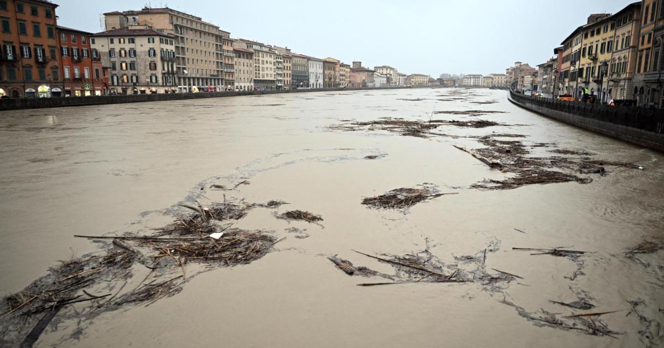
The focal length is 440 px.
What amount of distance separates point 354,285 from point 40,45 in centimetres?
5931

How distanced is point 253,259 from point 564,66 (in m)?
81.5

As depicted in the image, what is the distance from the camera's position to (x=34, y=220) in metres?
8.52

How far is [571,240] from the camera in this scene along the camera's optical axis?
7.50 m

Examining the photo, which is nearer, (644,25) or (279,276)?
(279,276)

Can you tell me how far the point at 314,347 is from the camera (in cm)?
459

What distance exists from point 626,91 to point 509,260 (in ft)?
133

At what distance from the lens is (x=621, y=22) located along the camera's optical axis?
42812mm

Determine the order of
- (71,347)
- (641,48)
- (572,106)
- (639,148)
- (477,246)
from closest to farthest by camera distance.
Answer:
(71,347)
(477,246)
(639,148)
(572,106)
(641,48)

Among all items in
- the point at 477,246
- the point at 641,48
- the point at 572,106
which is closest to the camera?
the point at 477,246

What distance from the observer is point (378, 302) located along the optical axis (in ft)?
17.7

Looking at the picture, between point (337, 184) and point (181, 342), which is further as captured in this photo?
point (337, 184)

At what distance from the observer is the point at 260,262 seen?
21.2 ft

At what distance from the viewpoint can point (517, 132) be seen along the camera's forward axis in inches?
990

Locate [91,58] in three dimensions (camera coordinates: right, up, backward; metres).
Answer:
(-32.65, 15.71, -60.16)

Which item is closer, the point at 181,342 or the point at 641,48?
the point at 181,342

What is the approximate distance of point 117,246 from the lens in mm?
7023

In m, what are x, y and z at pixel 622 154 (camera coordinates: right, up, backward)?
(11.61, 0.76, -17.77)

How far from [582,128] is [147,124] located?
2786 centimetres

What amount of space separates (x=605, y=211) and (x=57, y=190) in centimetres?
1262

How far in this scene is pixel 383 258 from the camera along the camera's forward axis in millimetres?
6641

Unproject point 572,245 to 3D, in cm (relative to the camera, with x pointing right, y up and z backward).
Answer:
(395, -117, -727)

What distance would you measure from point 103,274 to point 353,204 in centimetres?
513
